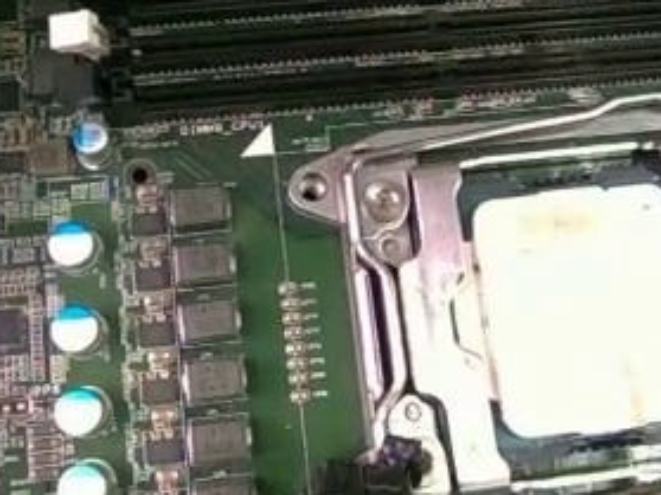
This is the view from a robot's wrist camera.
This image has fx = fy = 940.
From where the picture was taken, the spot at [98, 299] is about 17.4 cm away.
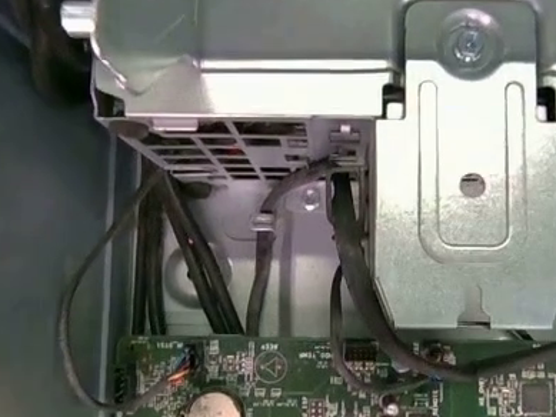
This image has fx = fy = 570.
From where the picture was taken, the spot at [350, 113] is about 14.8 cm away.
